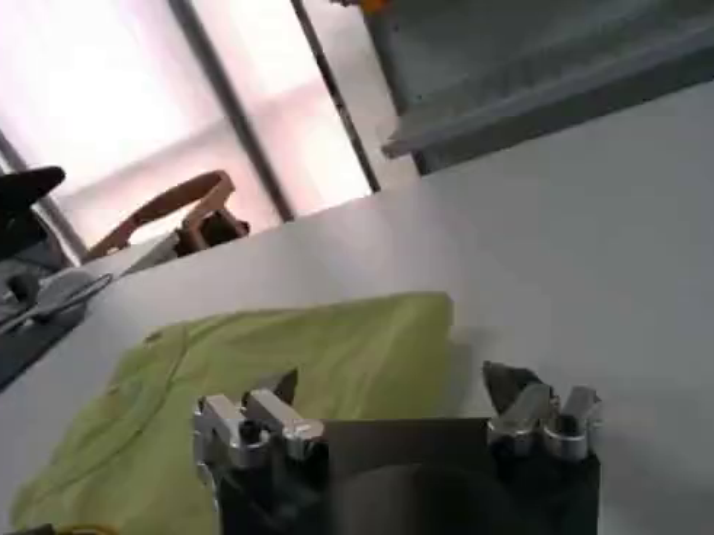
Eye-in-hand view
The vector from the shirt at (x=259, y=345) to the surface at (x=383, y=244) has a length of 16 cm.
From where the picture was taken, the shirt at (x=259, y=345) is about 37 cm away.
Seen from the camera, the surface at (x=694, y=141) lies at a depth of 38 cm.
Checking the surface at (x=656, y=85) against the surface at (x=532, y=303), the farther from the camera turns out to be the surface at (x=656, y=85).
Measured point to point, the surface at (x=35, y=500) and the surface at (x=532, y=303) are 36 cm apart.
